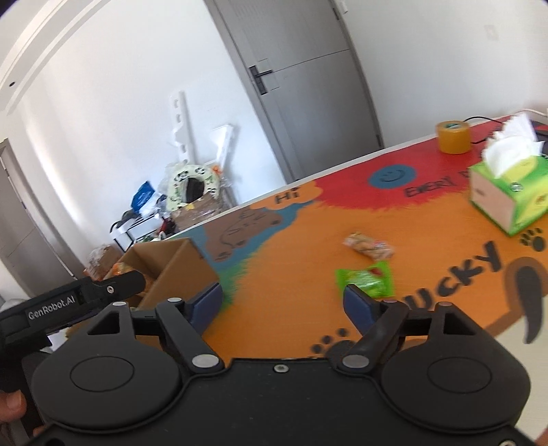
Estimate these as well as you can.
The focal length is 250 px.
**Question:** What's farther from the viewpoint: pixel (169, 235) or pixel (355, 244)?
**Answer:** pixel (169, 235)

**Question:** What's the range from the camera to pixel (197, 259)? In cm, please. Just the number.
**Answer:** 32

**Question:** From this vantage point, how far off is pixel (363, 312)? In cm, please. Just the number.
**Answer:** 10

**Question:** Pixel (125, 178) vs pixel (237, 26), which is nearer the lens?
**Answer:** pixel (237, 26)

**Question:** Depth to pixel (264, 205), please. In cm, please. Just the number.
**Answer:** 55

